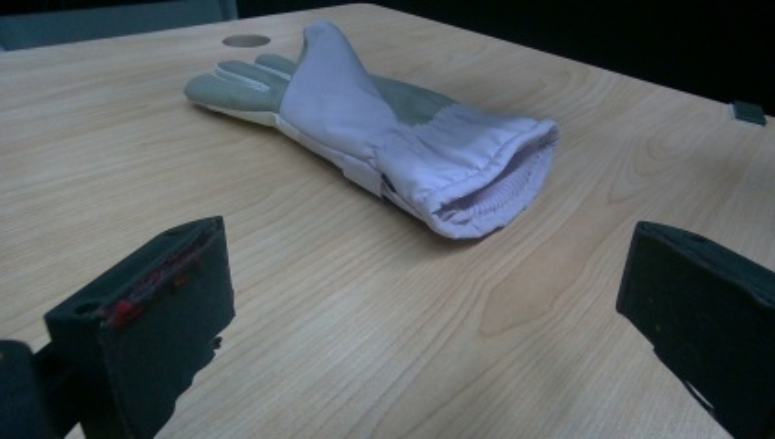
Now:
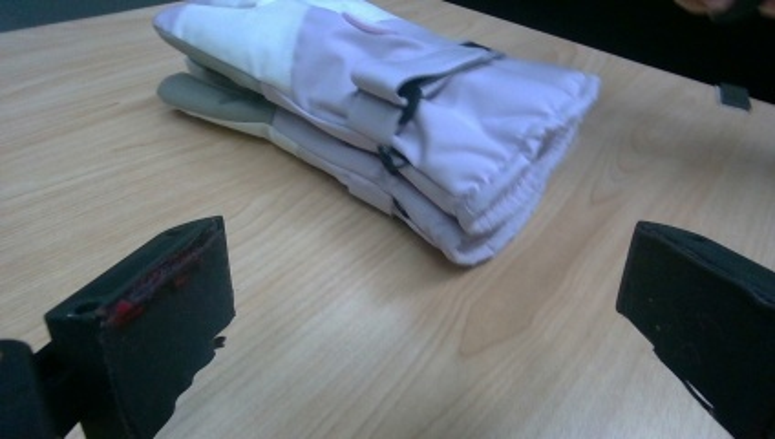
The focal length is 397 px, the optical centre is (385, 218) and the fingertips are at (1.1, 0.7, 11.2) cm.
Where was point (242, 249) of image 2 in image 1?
[262, 232]
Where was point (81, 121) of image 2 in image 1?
[113, 119]
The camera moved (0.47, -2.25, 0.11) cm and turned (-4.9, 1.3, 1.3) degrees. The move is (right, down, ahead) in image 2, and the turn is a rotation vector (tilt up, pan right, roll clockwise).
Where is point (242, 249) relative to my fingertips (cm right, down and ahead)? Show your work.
In image 1: (262, 232)
Lens distortion: small
Without the rotation = (262, 232) rotated by (4.9, -1.3, -1.3) degrees = (252, 201)
Shift in y = 201 − 249 = -48 px
Pixels from centre = 201 − 218 = -17 px
Depth = (focal length × move down − pixels from centre × move ahead) ÷ shift = (397 × (-2.25) − (-17) × 0.11) ÷ (-48) = (-893.25 − (-1.87)) ÷ (-48) = -891.38 ÷ (-48) = 18.6 cm
Right of the camera = (x − centre x) × depth ÷ focal length = (242 − 385) × 18.6 ÷ 397 = -6.7 cm
Down from the camera = (y − centre y) × depth ÷ focal length = (249 − 218) × 18.6 ÷ 397 = 1.5 cm
Offset = (right, down, depth) − fingertips = (-6.7, 1.5, 18.6) − (1.1, 0.7, 11.2) = (-7.8, 0.8, 7.4) cm
Would the fingertips close on that exact spot? no
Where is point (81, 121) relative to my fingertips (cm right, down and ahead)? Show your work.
In image 1: (113, 119)
Lens distortion: small
Without the rotation = (113, 119) rotated by (4.9, -1.3, -1.3) degrees = (90, 87)
Shift in y = 87 − 121 = -34 px
Pixels from centre = 87 − 218 = -131 px
Depth = (focal length × move down − pixels from centre × move ahead) ÷ shift = (397 × (-2.25) − (-131) × 0.11) ÷ (-34) = (-893.25 − (-14.41)) ÷ (-34) = -878.84 ÷ (-34) = 25.8 cm
Right of the camera ≈ -20.0 cm
Down from the camera ≈ -6.4 cm
Offset = (right, down, depth) − fingertips = (-20.0, -6.4, 25.8) − (1.1, 0.7, 11.2) = (-21.1, -7.1, 14.6) cm
Would the fingertips close on that exact spot? no
